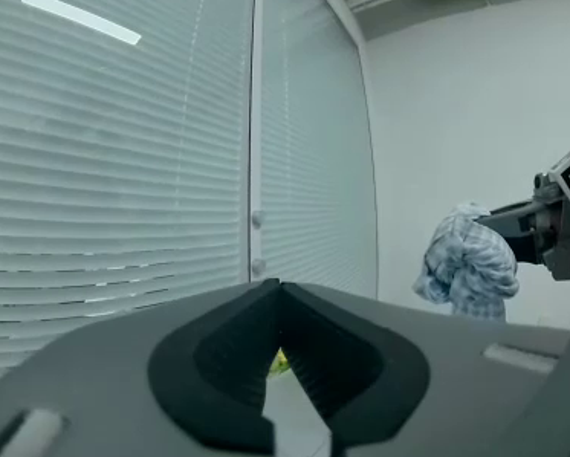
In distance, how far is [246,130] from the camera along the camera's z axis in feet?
1.644

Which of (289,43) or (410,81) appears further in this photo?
(410,81)

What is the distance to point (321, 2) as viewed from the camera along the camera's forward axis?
0.846 metres

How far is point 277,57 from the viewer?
0.577 metres

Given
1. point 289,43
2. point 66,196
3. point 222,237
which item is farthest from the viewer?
point 289,43

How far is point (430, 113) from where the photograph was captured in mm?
1303

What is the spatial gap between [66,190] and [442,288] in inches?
20.43

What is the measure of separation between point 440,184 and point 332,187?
938 mm

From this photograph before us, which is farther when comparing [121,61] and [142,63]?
[142,63]

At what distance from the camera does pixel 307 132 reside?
0.726m

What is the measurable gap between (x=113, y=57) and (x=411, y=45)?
6.629 ft

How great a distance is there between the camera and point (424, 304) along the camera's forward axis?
1407 millimetres

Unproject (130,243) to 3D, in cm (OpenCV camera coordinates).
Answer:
(-24.0, 3.4, 32.7)

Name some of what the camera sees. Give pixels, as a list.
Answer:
- blinds [19, 165]

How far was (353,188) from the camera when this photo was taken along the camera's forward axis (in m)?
1.067

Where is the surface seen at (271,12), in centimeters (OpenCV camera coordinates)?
(-4.3, -69.1, 53.8)

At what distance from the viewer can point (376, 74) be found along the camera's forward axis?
1467 mm

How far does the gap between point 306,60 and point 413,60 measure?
4.109ft
